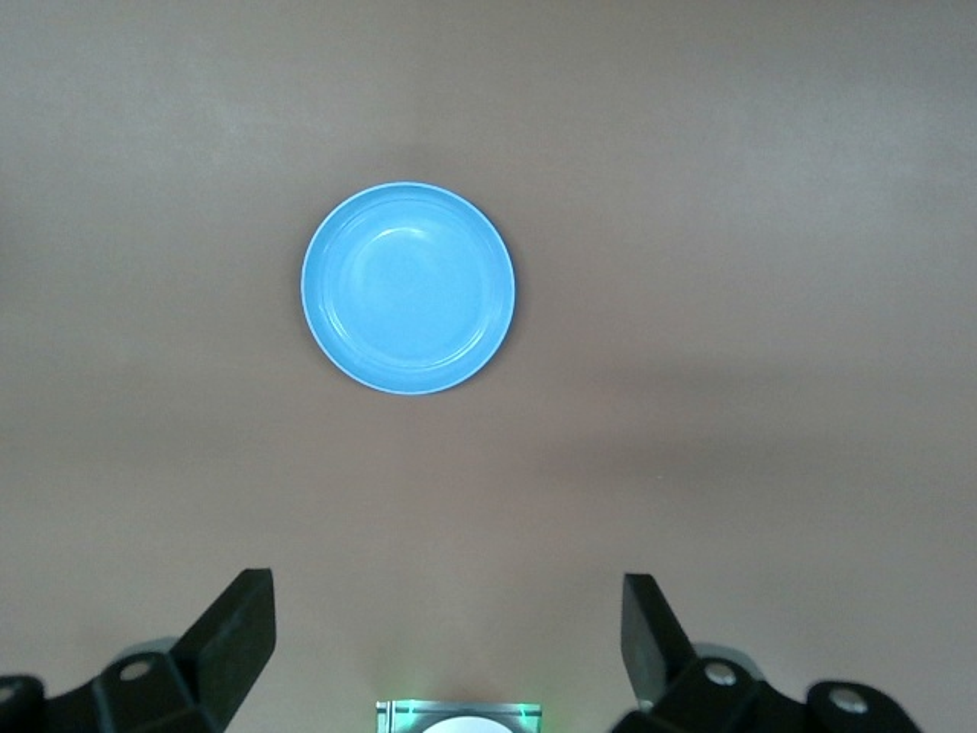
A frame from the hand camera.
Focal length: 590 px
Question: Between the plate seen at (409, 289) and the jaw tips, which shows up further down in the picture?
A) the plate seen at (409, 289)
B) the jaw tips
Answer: B)

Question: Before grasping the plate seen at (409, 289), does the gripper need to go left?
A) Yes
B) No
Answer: A)

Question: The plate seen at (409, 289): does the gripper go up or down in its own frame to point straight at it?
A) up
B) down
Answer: A)

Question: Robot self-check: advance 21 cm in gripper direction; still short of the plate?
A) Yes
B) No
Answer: A)

